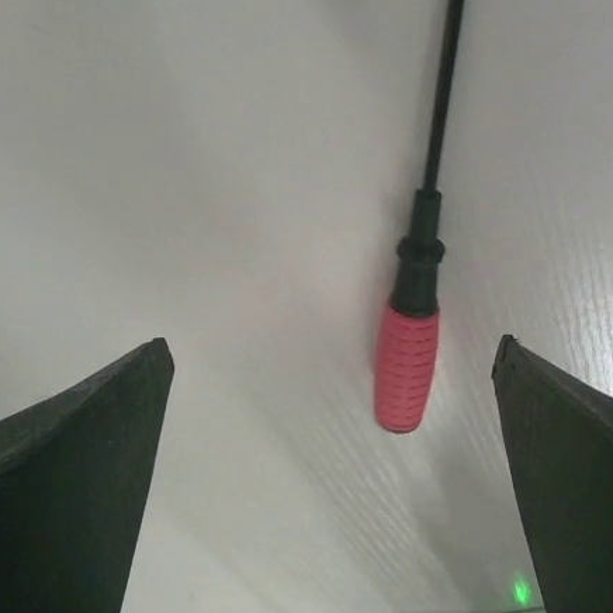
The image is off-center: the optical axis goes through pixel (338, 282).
Assuming the axes x forward, y right, z up, what is the location of the thin black shaft in cm relative to the camera?
(17.1, 3.0, 6.4)
What is the position of the red handle expressed in the camera frame? Axes: x forward, y right, z up. Answer in cm.
(21.3, 2.4, -2.7)
